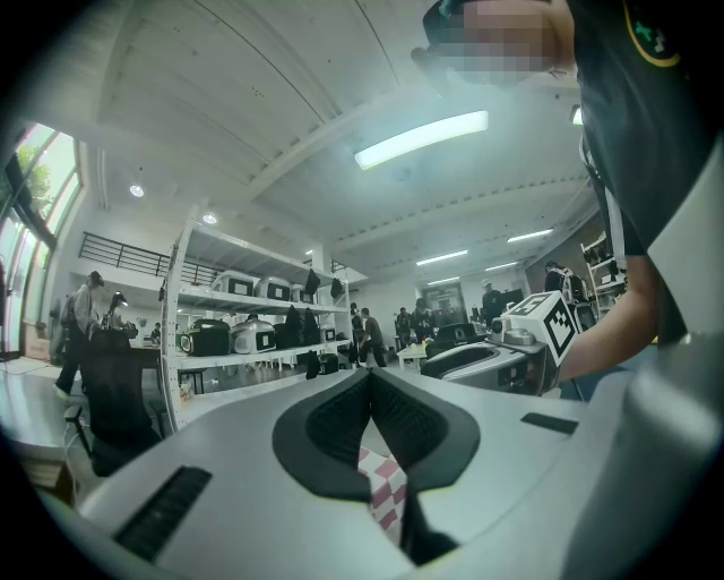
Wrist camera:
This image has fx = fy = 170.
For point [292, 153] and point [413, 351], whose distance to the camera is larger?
point [413, 351]
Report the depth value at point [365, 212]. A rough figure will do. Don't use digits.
two hundred fifty-nine centimetres
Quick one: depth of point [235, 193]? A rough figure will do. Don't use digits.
one hundred sixty centimetres
